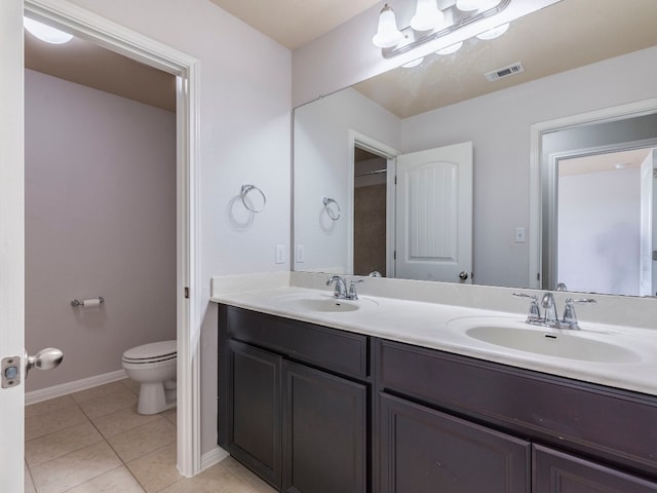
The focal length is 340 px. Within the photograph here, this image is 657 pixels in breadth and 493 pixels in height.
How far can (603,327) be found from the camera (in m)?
1.14

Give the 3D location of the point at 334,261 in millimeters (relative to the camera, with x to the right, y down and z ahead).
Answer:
(34, 89, 2004)

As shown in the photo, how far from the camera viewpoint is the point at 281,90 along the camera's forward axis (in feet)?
6.81

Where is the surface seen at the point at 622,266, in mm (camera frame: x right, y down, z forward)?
(1024, 70, 1173)

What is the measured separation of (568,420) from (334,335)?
690 mm

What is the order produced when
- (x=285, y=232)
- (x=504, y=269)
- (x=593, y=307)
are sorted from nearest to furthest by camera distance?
(x=593, y=307), (x=504, y=269), (x=285, y=232)

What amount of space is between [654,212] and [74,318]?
3381 mm

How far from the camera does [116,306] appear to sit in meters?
2.74

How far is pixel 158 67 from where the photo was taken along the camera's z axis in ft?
5.16

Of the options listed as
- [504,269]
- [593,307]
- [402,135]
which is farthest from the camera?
[402,135]

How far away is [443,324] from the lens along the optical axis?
1.15 meters

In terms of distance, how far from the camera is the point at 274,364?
1422 mm

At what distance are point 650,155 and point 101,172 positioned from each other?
325 centimetres

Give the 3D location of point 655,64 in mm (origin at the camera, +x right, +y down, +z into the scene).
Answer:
(1085, -604, 1117)

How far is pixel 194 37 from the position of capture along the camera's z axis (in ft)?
5.37

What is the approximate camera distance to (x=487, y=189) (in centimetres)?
149

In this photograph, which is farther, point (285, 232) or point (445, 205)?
point (285, 232)

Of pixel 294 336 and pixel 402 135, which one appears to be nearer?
pixel 294 336

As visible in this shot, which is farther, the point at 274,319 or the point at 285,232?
the point at 285,232

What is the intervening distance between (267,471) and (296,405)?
0.40 meters

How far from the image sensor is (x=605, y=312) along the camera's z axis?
1.17m

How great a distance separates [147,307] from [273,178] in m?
1.80

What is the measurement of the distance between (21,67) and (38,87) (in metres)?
2.39
